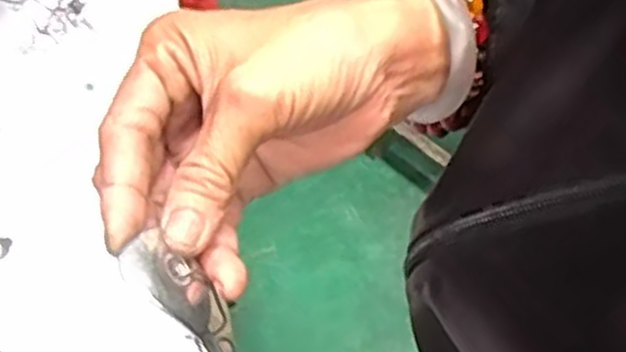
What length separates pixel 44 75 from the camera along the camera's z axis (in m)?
0.730

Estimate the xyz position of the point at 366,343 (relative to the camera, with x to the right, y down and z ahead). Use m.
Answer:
(0.091, 0.288, 1.371)

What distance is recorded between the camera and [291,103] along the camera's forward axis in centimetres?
25.2

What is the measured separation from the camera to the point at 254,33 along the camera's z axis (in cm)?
26.5

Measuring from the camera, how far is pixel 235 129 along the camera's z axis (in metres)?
0.248

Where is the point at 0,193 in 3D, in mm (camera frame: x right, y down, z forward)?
(-256, 14, 650)

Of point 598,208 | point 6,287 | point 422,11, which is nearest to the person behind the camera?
point 598,208

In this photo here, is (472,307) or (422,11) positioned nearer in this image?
(472,307)

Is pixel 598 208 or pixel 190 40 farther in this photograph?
pixel 190 40

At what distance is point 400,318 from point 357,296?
0.087 meters

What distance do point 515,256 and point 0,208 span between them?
1.631 feet

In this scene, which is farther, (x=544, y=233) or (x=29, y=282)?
(x=29, y=282)

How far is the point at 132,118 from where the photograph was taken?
25.2 cm

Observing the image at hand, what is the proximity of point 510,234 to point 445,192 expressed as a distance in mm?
34

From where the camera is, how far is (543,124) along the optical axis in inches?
10.50

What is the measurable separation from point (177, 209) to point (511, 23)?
14.2 cm

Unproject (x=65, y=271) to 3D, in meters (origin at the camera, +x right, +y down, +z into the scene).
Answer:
(-0.189, 0.072, 0.604)

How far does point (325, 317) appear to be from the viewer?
53.32 inches

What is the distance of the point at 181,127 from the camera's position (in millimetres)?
278

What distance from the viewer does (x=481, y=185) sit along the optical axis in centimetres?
27.0

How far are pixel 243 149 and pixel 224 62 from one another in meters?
0.031

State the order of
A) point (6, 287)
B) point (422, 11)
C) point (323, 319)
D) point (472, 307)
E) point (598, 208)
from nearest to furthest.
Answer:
point (598, 208)
point (472, 307)
point (422, 11)
point (6, 287)
point (323, 319)

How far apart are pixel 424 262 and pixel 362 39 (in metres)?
0.081
